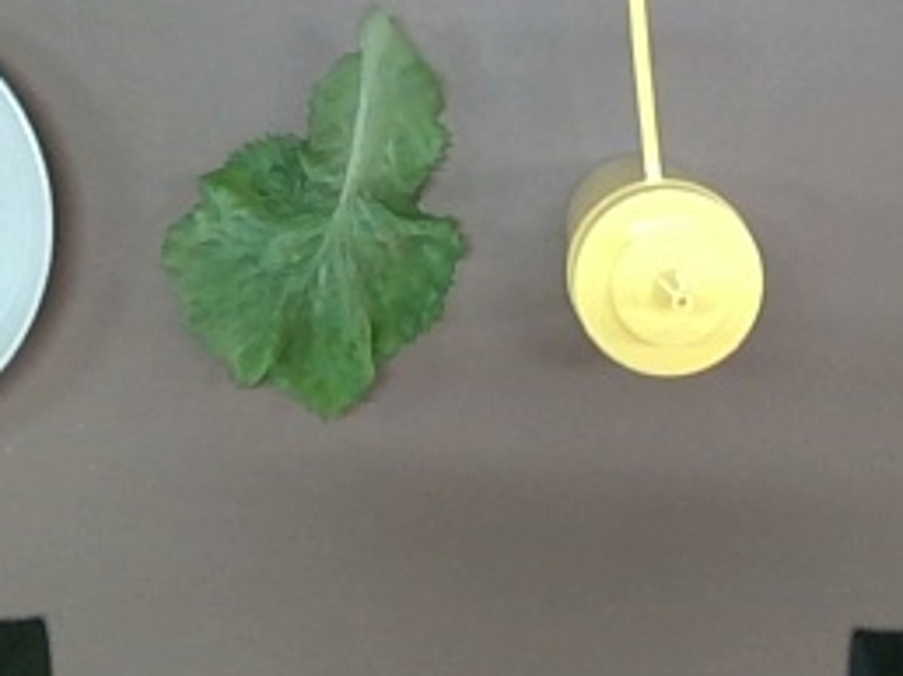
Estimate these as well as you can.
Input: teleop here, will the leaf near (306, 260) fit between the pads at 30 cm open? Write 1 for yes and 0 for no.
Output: 1
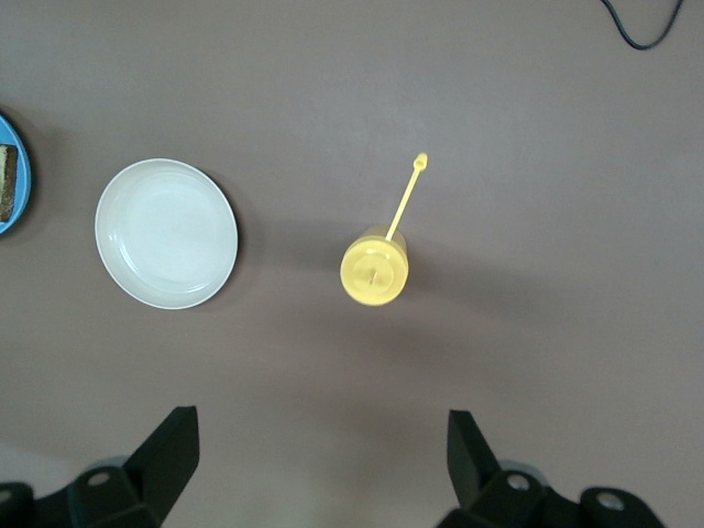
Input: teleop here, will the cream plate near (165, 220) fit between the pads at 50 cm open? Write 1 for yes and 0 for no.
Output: 1
